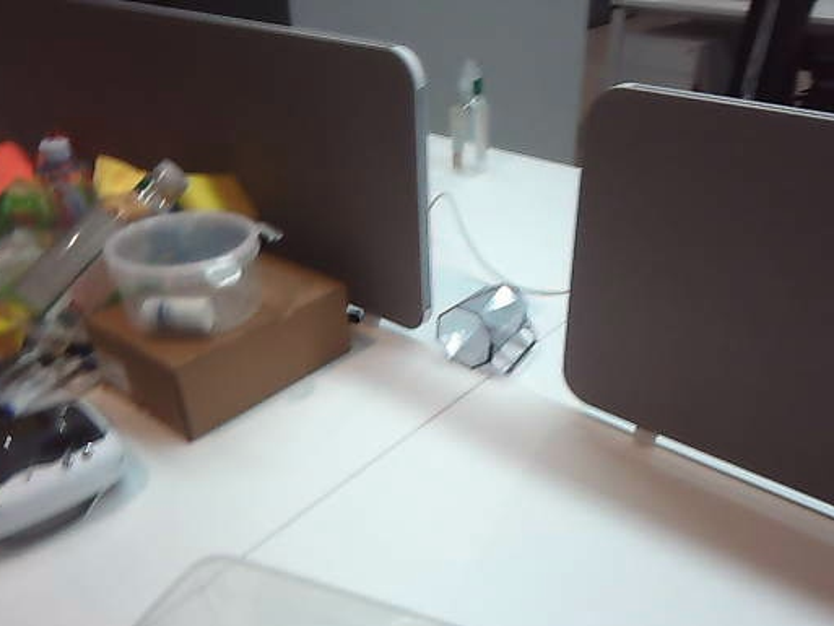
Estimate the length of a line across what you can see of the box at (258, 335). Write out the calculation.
Physical size ≈ 26.9 cm
Endpoints: (116, 385), (345, 306)
Apparent size = √((345 − 116)² + (385 − 306)²) = 242 px
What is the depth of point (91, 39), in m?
0.991
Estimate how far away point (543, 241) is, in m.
1.172
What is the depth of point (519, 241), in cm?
117.5
